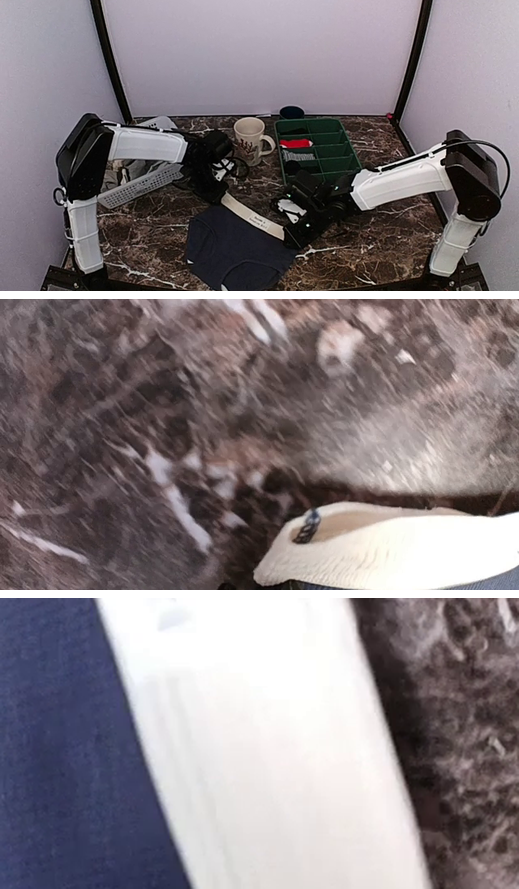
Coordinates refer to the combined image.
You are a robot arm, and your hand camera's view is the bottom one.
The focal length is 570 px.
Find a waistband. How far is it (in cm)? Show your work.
Position in the image: (275, 835)
Edge pixels: (172, 835), (397, 765)
Span in the image = √((397 − 172)² + (835 − 765)²) = 236 px
Actual span ≈ 3.5 cm
Depth = focal length × actual span / span in the image = 570 × 3.5 / 236 = 8.5 cm
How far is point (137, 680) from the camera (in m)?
0.085
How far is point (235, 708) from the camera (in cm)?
8.1
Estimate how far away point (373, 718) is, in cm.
7.7
